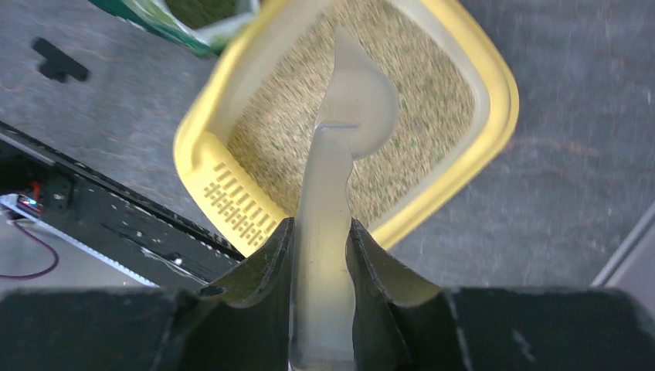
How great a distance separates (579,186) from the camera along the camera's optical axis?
40.6 cm

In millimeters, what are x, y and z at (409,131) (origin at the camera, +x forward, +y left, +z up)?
(420, -105, 70)

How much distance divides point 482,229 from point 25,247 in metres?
0.790

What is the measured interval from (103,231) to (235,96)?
354 millimetres

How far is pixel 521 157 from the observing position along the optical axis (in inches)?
16.27

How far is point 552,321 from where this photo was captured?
3.2 centimetres

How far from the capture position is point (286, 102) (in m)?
0.446

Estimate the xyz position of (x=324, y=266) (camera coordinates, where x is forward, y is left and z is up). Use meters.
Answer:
(0.125, 0.001, -0.030)

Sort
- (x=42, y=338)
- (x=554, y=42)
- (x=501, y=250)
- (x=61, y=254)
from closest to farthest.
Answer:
(x=42, y=338)
(x=554, y=42)
(x=501, y=250)
(x=61, y=254)

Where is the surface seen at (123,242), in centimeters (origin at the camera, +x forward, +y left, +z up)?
(56.3, 34.6, -9.6)

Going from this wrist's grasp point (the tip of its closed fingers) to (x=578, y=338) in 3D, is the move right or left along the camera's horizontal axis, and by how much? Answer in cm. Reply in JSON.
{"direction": "right", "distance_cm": 2.6}

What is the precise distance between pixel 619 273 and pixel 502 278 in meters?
0.137

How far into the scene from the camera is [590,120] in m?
0.390

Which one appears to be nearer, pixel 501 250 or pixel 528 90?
pixel 528 90

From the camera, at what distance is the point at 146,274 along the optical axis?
566 mm

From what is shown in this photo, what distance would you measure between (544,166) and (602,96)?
9.8 cm

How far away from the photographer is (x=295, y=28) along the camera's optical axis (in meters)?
0.414

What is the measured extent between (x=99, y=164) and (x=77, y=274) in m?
0.218

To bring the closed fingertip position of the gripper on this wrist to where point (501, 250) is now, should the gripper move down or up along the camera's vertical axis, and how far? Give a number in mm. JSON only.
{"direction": "down", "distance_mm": 68}

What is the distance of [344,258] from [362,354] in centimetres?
4.3

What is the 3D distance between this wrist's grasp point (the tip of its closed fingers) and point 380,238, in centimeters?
19.6

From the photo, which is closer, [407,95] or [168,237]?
[407,95]

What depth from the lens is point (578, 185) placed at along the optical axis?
406 millimetres

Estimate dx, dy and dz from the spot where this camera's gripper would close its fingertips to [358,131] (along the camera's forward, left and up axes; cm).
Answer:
(0.2, -1.7, 4.2)

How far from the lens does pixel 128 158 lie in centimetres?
53.5

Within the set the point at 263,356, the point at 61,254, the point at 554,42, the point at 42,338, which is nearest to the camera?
the point at 42,338
